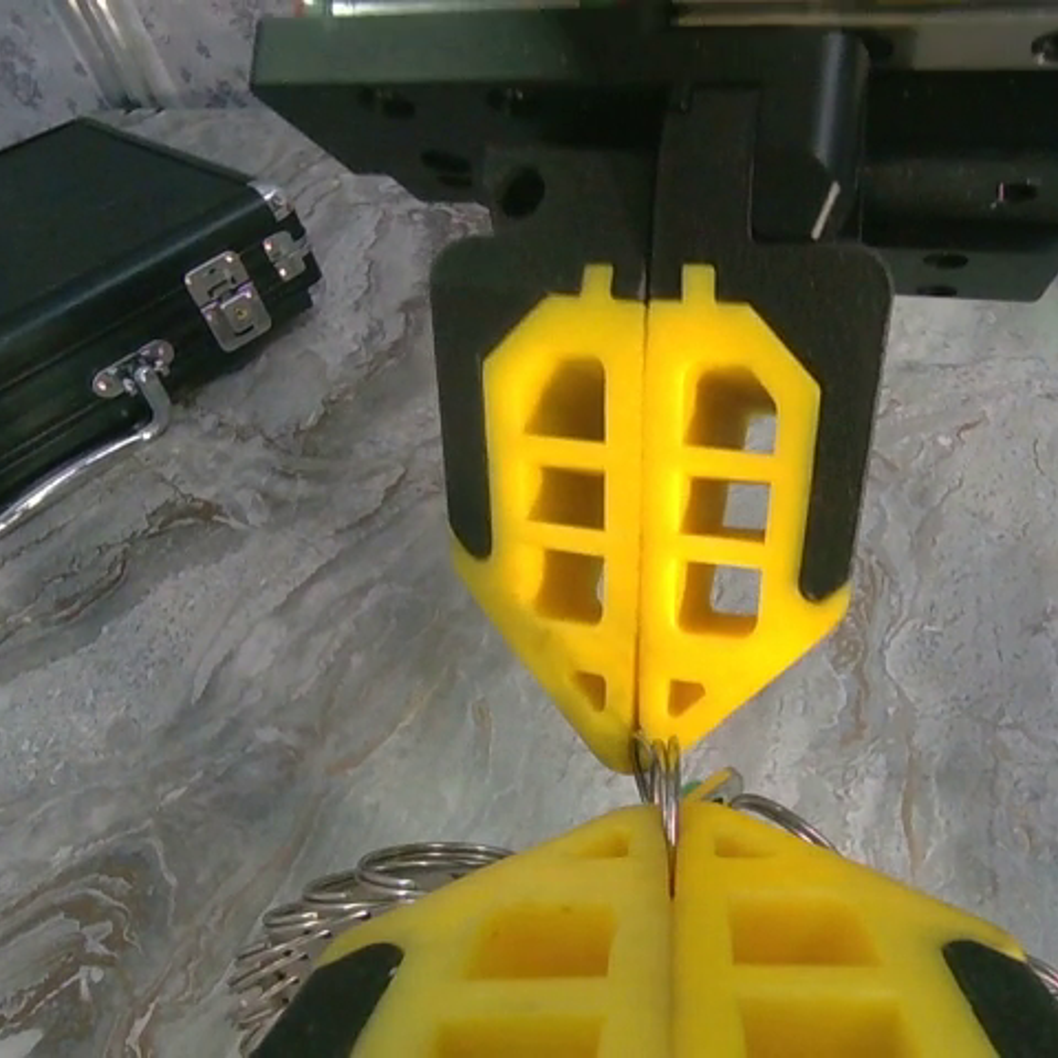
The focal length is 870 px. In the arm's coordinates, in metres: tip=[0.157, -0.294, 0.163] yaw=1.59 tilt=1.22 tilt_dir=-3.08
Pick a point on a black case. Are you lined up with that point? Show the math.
Black case: pixel (106, 254)
Where the gripper would land if lowered vertically: below the image
Gap right in the image: about -0.248 m
Gap up in the image: about 0.298 m
Image right, in the arm's axes = (cos(yaw), sin(yaw)) = (cos(1.59), sin(1.59)) = (-0.019, 1.000)
Image up, in the arm's axes = (-sin(yaw), cos(yaw)) = (-1.000, -0.019)
Move = gap right * image right + gap up * image up = -0.248 * (-0.019, 1.000) + 0.298 * (-1.000, -0.019) = (-0.293, -0.254) m
Target = tip + move = (0.157, -0.294) + (-0.293, -0.254) = (-0.136, -0.548) m
Distance to move = sqrt((-0.293)^2 + (-0.254)^2) = 0.388 m
Lined up (within 0.02 m)? 0.388 >= 0.02, so no
